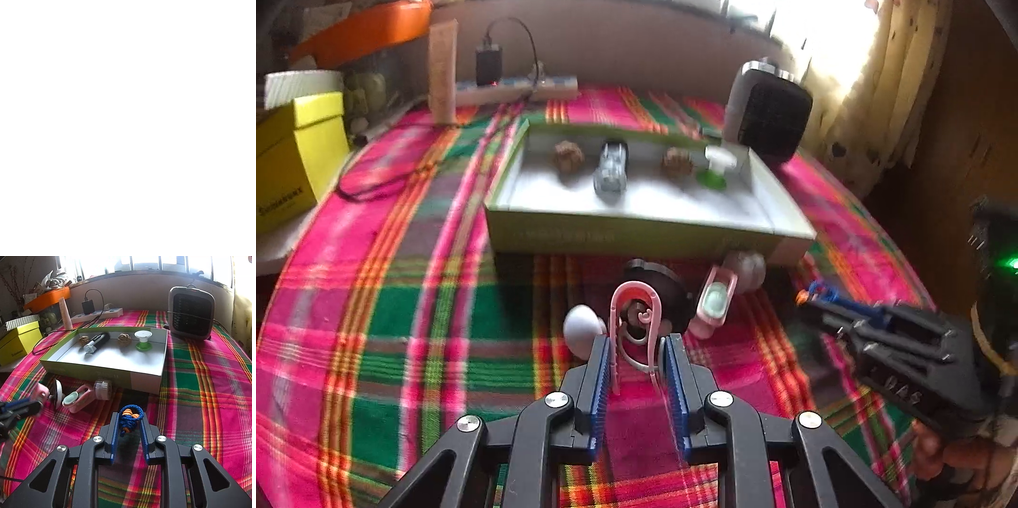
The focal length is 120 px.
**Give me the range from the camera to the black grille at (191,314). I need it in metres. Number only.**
0.214

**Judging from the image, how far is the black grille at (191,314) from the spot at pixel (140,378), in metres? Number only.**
0.214

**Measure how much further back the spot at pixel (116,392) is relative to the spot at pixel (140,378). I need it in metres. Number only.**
0.024

